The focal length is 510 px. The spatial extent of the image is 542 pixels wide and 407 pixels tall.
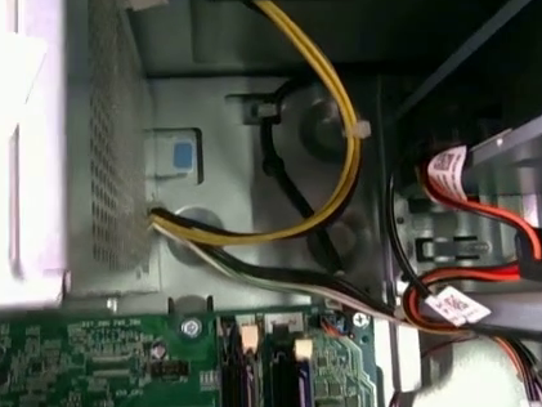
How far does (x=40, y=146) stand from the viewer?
3.05 inches

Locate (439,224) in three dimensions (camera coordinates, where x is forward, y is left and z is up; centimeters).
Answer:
(23.9, -7.6, -1.0)

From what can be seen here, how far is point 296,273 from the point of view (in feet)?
0.727

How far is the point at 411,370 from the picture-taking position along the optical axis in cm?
22.6

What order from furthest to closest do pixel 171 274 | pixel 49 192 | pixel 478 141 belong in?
1. pixel 171 274
2. pixel 478 141
3. pixel 49 192

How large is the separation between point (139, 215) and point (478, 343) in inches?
6.71

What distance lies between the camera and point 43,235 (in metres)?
0.075

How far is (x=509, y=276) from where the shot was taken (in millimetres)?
168

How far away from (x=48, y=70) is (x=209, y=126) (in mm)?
160

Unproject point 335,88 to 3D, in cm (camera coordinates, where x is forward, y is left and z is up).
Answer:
(16.5, -2.0, 3.6)

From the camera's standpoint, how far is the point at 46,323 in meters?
0.206

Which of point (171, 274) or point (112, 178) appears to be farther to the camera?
point (171, 274)

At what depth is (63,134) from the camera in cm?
7.9

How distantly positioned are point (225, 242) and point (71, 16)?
11.8 centimetres

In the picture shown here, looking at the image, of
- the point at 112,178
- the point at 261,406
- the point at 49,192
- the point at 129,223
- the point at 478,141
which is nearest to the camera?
the point at 49,192

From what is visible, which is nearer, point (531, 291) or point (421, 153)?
point (531, 291)

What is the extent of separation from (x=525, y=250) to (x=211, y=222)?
0.126 metres

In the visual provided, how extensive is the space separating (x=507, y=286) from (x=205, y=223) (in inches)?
4.87

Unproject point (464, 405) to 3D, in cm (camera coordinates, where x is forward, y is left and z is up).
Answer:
(23.7, -9.0, -9.4)

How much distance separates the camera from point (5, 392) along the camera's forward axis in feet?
0.651

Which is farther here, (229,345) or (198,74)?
(198,74)

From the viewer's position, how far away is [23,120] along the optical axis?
0.078m

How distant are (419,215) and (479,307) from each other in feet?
0.316
